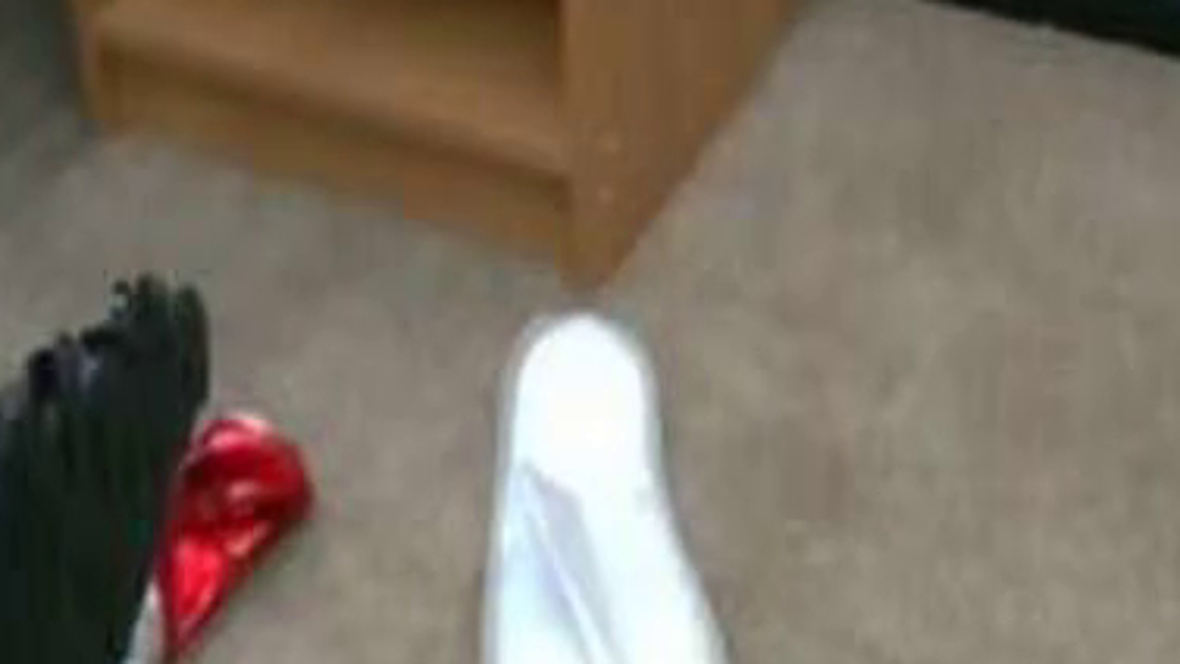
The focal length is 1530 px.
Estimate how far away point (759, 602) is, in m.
0.742
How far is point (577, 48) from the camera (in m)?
0.856
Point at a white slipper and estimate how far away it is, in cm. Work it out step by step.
Location: (605, 653)
Endpoints: (486, 586), (680, 537)
Size in pixels = sqrt((680 - 486)**2 + (586 - 537)**2) = 200 px
Real size ~ 9.4 cm
Depth = focal length * real size / size in pixels = 1530 * 9.4 / 200 = 71.9 cm
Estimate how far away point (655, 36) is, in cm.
93.8
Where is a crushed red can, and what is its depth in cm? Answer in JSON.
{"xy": [239, 490], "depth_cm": 74.9}
